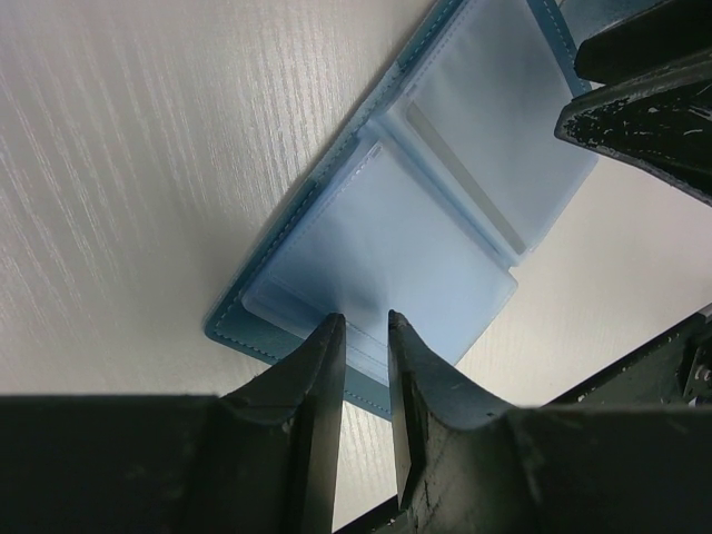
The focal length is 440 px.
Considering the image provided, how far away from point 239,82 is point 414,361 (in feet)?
0.273

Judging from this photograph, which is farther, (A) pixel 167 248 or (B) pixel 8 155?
(A) pixel 167 248

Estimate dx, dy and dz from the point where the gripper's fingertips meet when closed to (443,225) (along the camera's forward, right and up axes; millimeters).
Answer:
(6, 28, 34)

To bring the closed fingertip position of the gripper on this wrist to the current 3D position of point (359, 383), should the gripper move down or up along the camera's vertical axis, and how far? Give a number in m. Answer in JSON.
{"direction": "down", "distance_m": 0.026}

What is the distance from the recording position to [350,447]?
188mm

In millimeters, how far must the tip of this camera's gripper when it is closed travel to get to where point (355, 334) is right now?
8

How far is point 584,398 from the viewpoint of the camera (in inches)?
11.17

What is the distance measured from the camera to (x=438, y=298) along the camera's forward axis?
16.8 cm

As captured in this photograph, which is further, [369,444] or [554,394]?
[554,394]

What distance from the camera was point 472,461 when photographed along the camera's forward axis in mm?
40

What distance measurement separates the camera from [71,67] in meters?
0.094

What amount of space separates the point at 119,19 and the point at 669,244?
304 mm

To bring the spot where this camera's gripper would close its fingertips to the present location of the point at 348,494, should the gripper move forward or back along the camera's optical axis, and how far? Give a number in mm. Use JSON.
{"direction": "forward", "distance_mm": 51}

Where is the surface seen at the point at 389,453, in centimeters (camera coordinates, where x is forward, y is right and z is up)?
(20.3, 1.3, -8.7)

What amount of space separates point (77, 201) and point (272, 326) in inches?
2.56

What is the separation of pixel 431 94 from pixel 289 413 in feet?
0.355

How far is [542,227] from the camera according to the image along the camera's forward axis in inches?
7.17

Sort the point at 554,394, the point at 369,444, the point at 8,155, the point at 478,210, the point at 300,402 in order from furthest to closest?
the point at 554,394, the point at 369,444, the point at 478,210, the point at 8,155, the point at 300,402

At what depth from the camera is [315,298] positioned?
143 millimetres

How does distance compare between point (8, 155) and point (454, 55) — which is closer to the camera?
point (8, 155)

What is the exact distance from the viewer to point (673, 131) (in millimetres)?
124

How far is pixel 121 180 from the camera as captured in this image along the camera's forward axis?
0.107 meters

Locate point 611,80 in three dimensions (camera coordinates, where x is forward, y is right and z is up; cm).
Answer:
(15.4, 8.9, 6.7)

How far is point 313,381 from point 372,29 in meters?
0.100

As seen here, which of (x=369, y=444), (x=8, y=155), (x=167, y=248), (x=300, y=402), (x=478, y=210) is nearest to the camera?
(x=300, y=402)

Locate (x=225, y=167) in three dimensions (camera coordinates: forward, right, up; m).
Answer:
(0.119, -0.037, 0.027)
